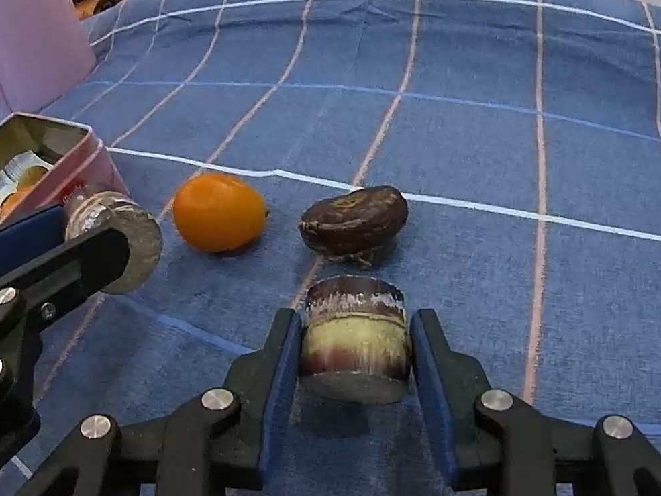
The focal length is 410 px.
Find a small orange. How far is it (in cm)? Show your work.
Position in the image: (219, 213)
Endpoints: (219, 173), (219, 252)
Size in the image = 252 - 173 = 79 px
Actual size: about 3.3 cm
Distance from the camera = focal length * actual size / size in the image = 410 * 3.3 / 79 = 17.1 cm
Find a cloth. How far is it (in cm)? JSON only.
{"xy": [584, 283], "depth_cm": 14.4}
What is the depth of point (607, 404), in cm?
10.8
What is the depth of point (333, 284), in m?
0.120
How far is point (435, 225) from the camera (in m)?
0.175
